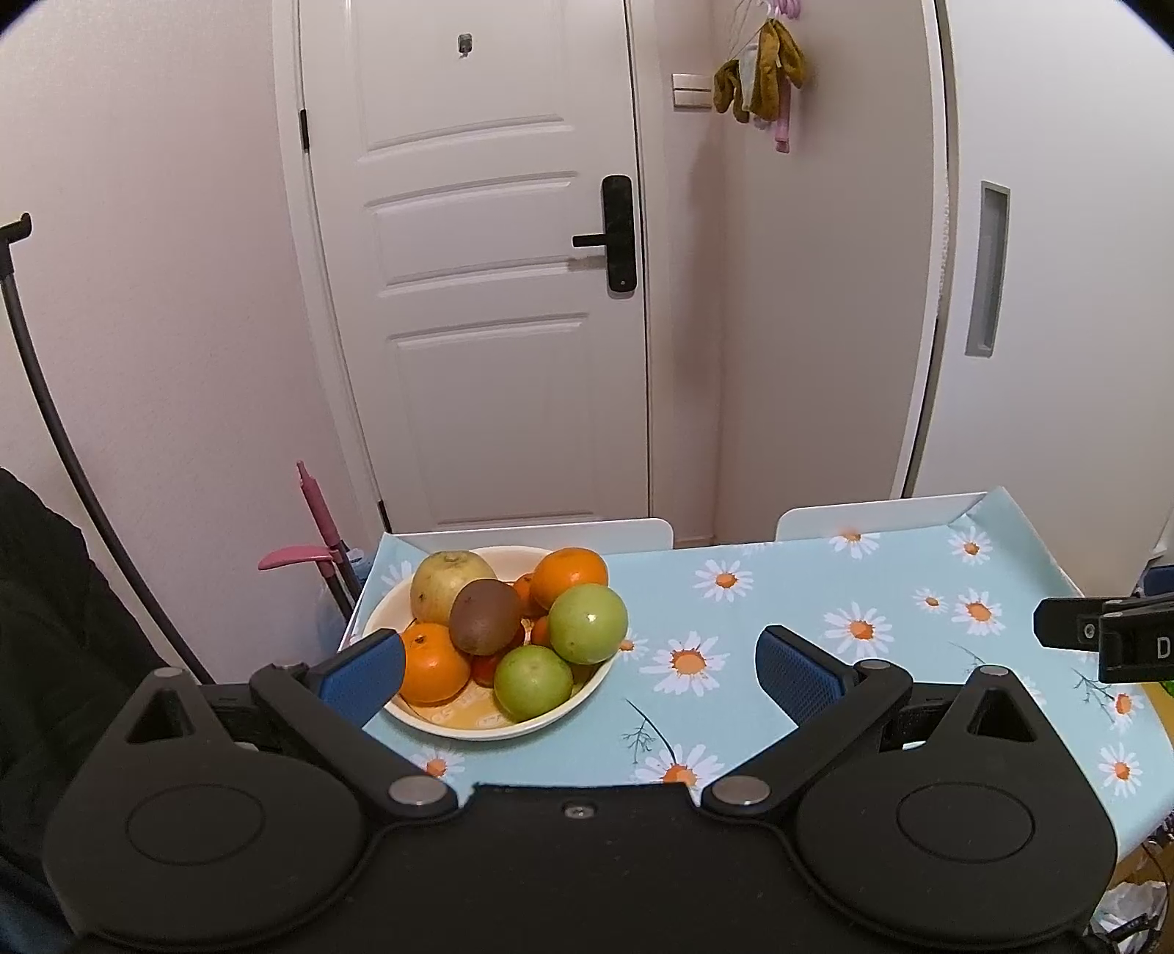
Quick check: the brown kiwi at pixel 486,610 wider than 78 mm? nope
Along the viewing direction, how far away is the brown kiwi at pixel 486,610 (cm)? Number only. 37.0
